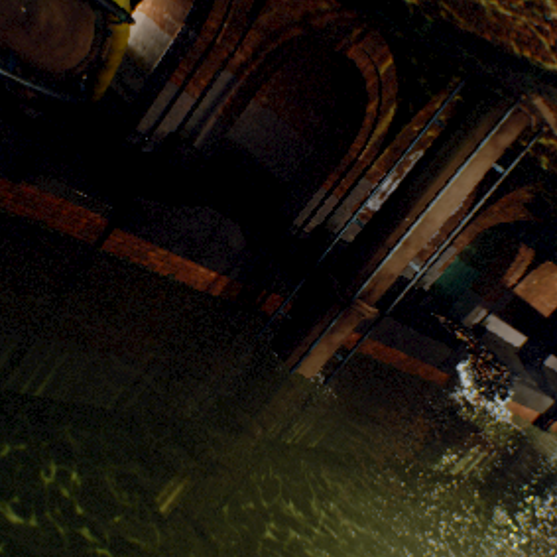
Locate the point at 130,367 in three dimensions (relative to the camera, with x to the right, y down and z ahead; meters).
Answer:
(-2.84, 1.67, 11.84)

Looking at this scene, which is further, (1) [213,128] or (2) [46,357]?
(1) [213,128]

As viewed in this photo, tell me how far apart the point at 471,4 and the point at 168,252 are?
592 cm

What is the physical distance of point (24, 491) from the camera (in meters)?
10.0

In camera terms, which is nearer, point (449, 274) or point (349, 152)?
point (349, 152)

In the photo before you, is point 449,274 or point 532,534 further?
point 532,534

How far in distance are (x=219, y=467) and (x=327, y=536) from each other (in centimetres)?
530

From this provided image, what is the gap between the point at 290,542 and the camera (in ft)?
47.3

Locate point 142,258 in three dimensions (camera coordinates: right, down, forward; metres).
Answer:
(-2.32, -0.34, 10.46)

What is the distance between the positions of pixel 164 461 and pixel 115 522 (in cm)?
204

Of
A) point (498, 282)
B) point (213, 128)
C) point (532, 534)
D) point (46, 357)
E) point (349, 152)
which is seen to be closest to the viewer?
point (46, 357)

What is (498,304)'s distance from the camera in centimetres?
2286

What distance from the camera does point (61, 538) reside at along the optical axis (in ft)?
32.5

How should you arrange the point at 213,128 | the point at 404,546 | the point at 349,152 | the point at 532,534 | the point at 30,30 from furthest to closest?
the point at 532,534 > the point at 404,546 > the point at 349,152 > the point at 213,128 > the point at 30,30

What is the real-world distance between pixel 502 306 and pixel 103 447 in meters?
16.1

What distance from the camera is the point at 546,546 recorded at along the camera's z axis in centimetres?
2764

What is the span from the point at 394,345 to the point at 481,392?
638 centimetres

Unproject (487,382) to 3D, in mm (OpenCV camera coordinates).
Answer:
(6565, 3303, 20791)

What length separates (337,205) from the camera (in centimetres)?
1549

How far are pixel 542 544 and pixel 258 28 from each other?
25.2 meters

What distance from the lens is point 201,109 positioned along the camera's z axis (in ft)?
38.6

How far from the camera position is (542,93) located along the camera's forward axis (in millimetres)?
7905

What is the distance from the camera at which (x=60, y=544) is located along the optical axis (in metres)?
9.83
